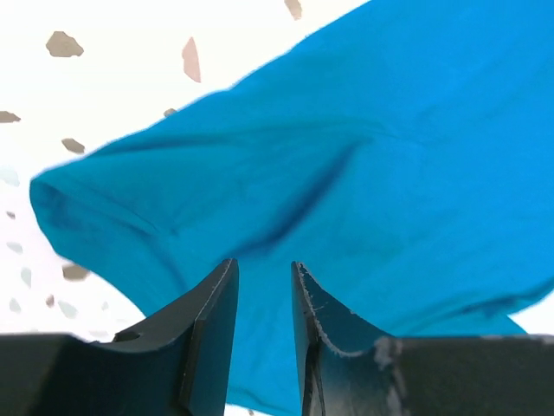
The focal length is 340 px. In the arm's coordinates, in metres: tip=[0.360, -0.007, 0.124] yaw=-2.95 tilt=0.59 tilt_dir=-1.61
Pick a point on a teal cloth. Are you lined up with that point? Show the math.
Teal cloth: at (382, 158)
Spot straight below the gripper: (247, 206)
Offset right in the image ≈ 0.101 m
Offset up in the image ≈ 0.033 m
Image right, in the arm's axes = (cos(yaw), sin(yaw)) = (cos(-2.95), sin(-2.95)) = (-0.982, -0.190)
Image up, in the arm's axes = (-sin(yaw), cos(yaw)) = (0.190, -0.982)
Move = offset right × image right + offset up × image up = 0.101 × (-0.982, -0.190) + 0.033 × (0.190, -0.982) = (-0.093, -0.052) m
Target = tip + move = (0.360, -0.007) + (-0.093, -0.052) = (0.267, -0.059) m
Length of the move = √((-0.093)² + (-0.052)²) = 0.107 m
Lined up (within 0.02 m)? 0.107 ≥ 0.02, so no
